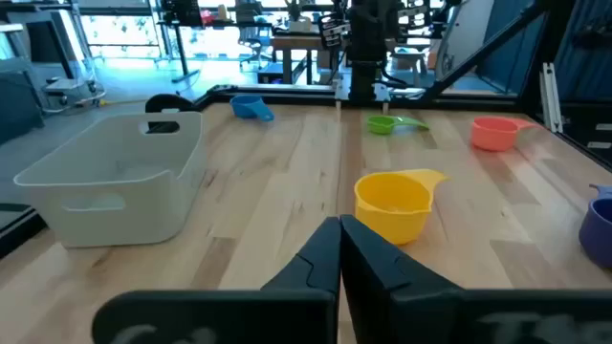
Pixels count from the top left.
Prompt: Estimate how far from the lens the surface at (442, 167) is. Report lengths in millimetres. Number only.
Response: 468

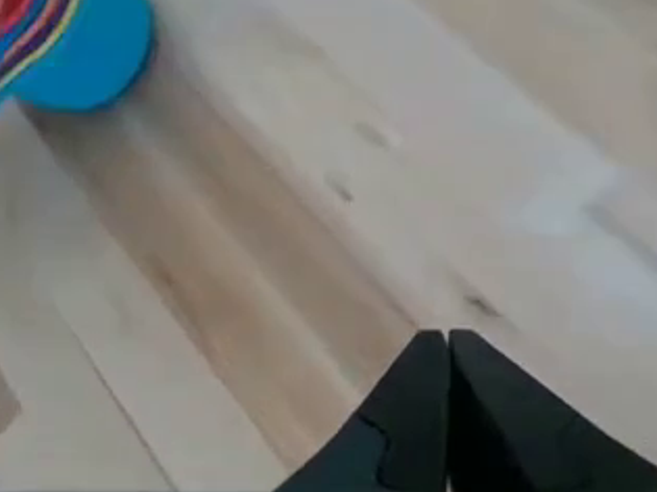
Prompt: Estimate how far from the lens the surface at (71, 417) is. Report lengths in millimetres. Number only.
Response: 320

